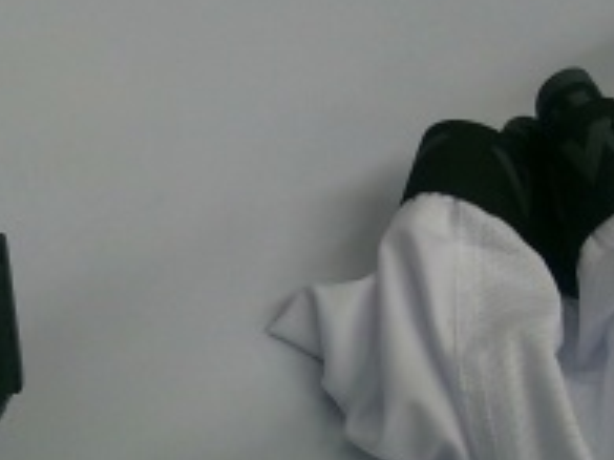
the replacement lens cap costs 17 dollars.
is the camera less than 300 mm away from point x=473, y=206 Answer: Yes
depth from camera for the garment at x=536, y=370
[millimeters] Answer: 170 mm
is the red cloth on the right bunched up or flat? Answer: it's bunched up, but the cloth is white rather than red.
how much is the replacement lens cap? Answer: 17 dollars
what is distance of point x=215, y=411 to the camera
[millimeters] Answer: 188 mm
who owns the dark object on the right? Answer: can't tell from the photo
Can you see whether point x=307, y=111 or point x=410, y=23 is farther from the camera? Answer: Point x=410, y=23
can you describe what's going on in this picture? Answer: a rumpled piece of fabric is draped around a dark object that looks like binoculars, over on the right. the rest is mostly a plain, pale grey surface, with a bit of something dark poking in at the left edge.
